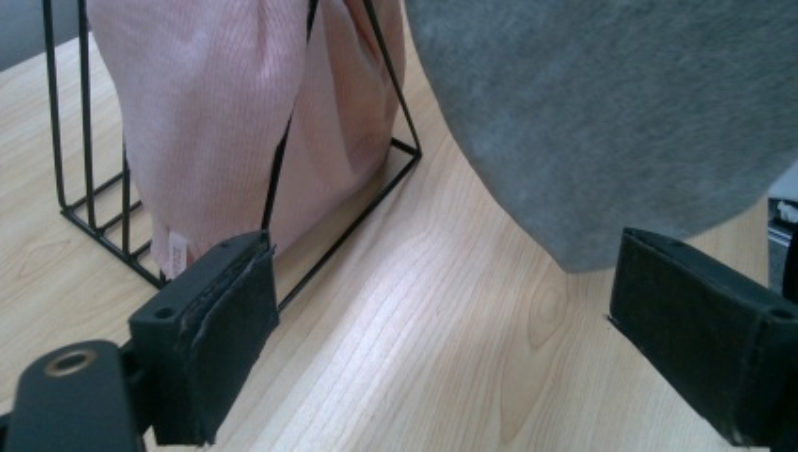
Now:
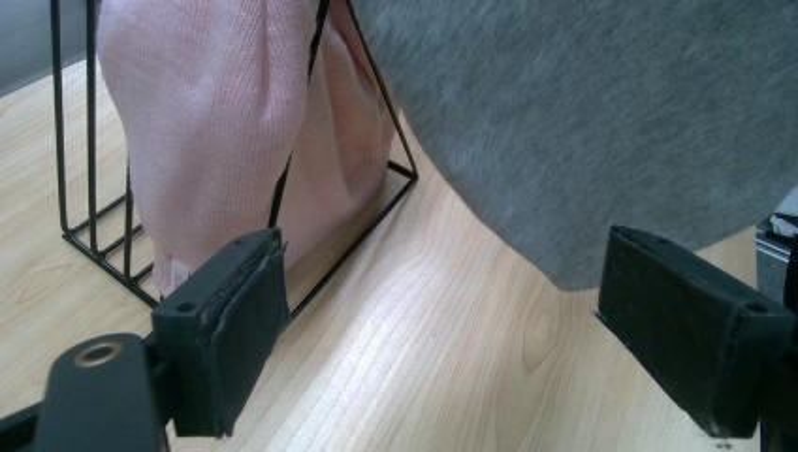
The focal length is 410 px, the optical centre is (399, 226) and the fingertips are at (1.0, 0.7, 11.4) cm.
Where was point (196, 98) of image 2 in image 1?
[190, 55]
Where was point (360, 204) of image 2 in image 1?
[362, 181]
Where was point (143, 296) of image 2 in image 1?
[143, 272]
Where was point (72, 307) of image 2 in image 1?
[71, 283]
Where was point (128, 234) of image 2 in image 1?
[126, 211]
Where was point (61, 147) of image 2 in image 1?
[56, 123]
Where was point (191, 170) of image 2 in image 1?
[186, 134]
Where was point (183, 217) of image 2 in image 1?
[180, 185]
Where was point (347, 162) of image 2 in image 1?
[348, 135]
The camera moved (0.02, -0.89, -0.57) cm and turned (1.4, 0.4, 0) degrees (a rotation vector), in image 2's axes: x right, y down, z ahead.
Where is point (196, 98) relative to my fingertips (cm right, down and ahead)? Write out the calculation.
Match in image 1: (190, 55)
Lens distortion: small
Without the rotation = (190, 55) rotated by (-1.4, -0.4, 0) degrees = (188, 66)
Parallax in y = 66 - 98 = -32 px
Pixels from centre = 66 - 226 = -160 px
Depth = (focal length · move down - pixels from centre · move ahead) / parallax = (410 · (-0.89) - (-160) · (-0.57)) / (-32) = (-364.9 - 91.2) / (-32) = -456.1 / (-32) = 14.3 cm
Right of the camera = (x - centre x) · depth / focal length = (196 - 399) · 14.3 / 410 = -7.1 cm
Down from the camera = (y - centre y) · depth / focal length = (98 - 226) · 14.3 / 410 = -4.5 cm
From the fingertips = (right, down, depth) - fingertips = (-7.1, -4.5, 14.3) - (1.0, 0.7, 11.4) = (-8.1, -5.2, 2.9) cm
If I closed now, would that point be between the fingertips? no
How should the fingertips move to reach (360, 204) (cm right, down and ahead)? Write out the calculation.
Match in image 1: (362, 181)
Lens distortion: small
Without the rotation = (362, 181) rotated by (-1.4, -0.4, 0) degrees = (359, 191)
Parallax in y = 191 - 204 = -13 px
Pixels from centre = 191 - 226 = -35 px
Depth = (focal length · move down - pixels from centre · move ahead) / parallax = (410 · (-0.89) - (-35) · (-0.57)) / (-13) = (-364.9 - 19.95) / (-13) = -384.85 / (-13) = 29.6 cm
Right of the camera = (x - centre x) · depth / focal length = (360 - 399) · 29.6 / 410 = -2.8 cm
Down from the camera = (y - centre y) · depth / focal length = (204 - 226) · 29.6 / 410 = -1.6 cm
From the fingertips = (right, down, depth) - fingertips = (-2.8, -1.6, 29.6) - (1.0, 0.7, 11.4) = (-3.8, -2.3, 18.2) cm
If I closed now, would that point be between the fingertips? no
